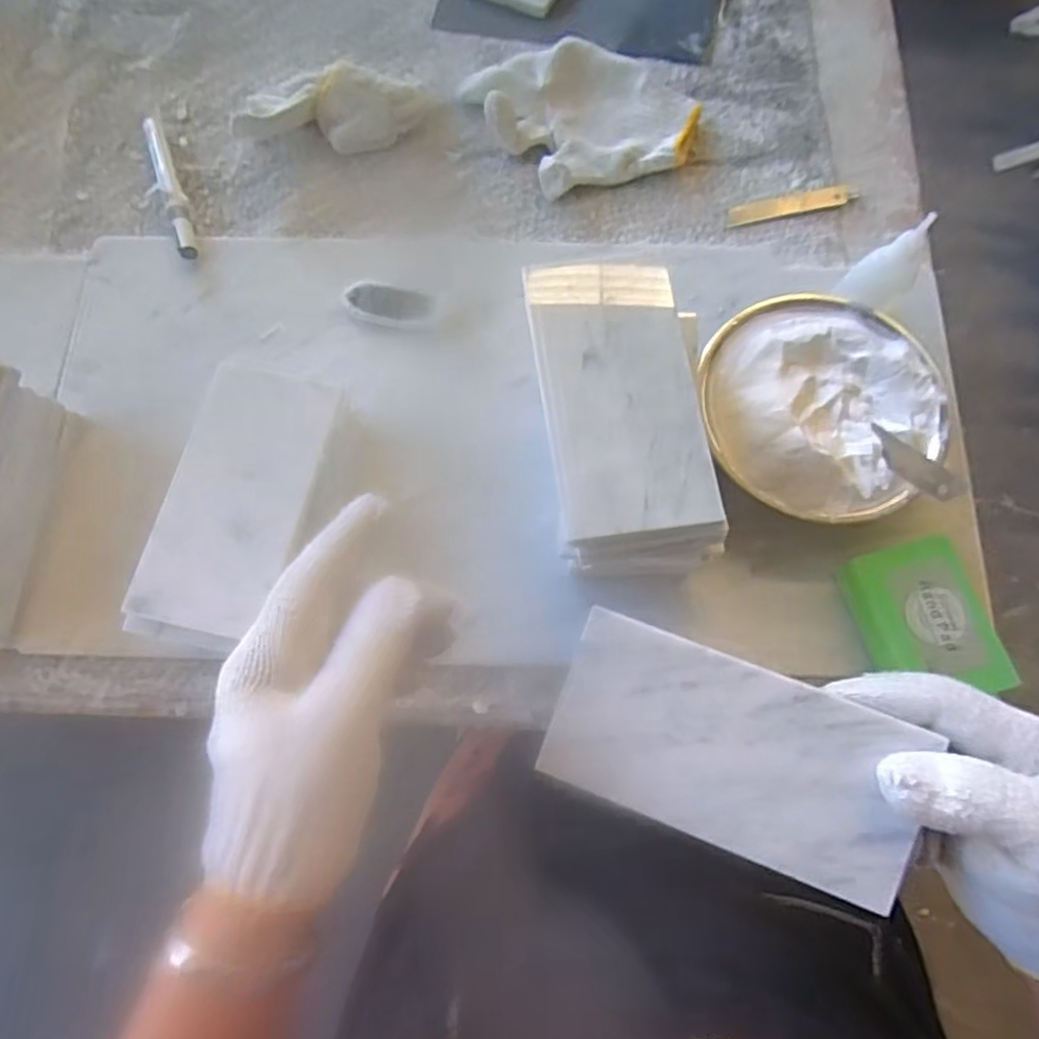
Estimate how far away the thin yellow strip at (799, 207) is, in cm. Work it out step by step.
Edges: (726, 219), (856, 193)
Actual size: about 9.7 cm
Size in pixels = sqrt((856 - 726)^2 + (219 - 193)^2) = 133 px
Focal length: about 700 px
Depth = focal length * actual size / size in pixels = 700 * 9.7 / 133 = 51.1 cm
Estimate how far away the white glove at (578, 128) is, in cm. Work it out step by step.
Edges: (461, 102), (699, 103)
Actual size: about 17.8 cm
Size in pixels = sqrt((699 - 461)^2 + (103 - 102)^2) = 238 px
Depth = focal length * actual size / size in pixels = 700 * 17.8 / 238 = 52.4 cm
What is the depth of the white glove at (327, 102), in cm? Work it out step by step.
Edges: (232, 130), (437, 99)
Actual size: about 15.4 cm
Size in pixels = sqrt((437 - 232)^2 + (130 - 99)^2) = 207 px
Depth = focal length * actual size / size in pixels = 700 * 15.4 / 207 = 52.1 cm
